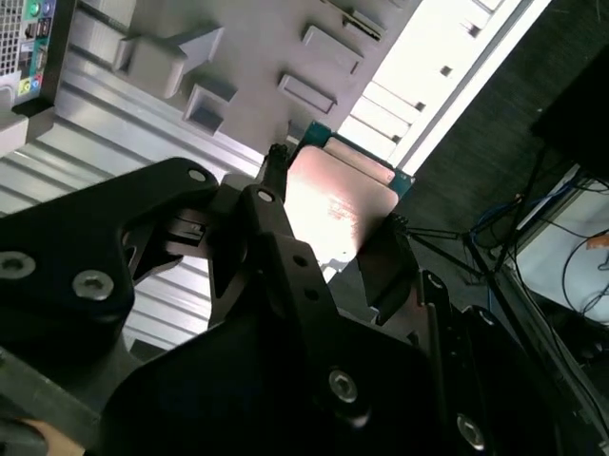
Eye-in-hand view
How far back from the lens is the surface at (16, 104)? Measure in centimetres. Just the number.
34.1

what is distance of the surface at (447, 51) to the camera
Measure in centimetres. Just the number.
35.1

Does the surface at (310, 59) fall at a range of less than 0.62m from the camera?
Yes.

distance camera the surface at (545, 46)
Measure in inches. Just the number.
43.2

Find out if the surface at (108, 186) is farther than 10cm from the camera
No.

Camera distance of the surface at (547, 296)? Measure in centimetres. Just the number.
145.5

